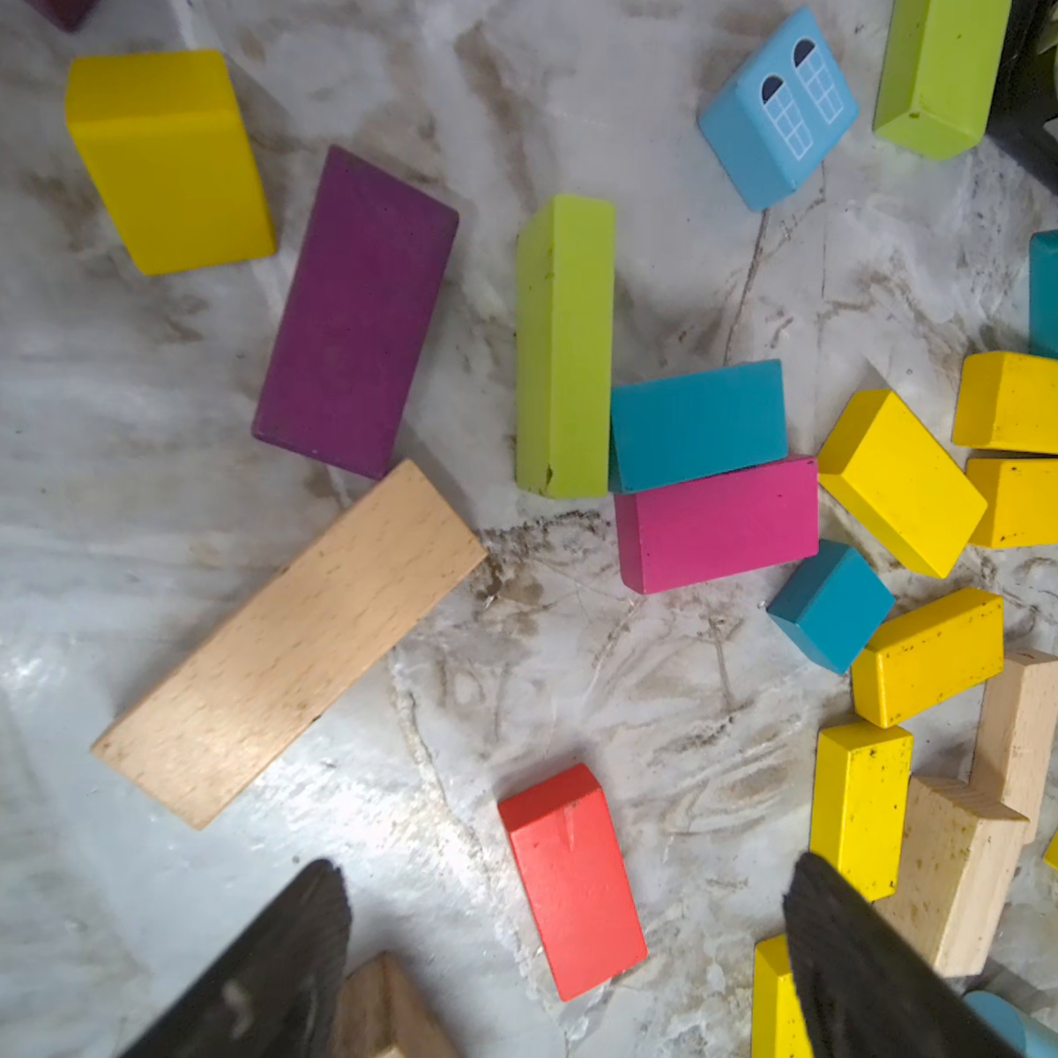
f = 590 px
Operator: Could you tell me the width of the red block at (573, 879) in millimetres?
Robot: ~29 mm
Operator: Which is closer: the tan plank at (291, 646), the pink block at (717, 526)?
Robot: the tan plank
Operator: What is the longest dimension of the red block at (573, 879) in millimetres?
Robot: ~61 mm
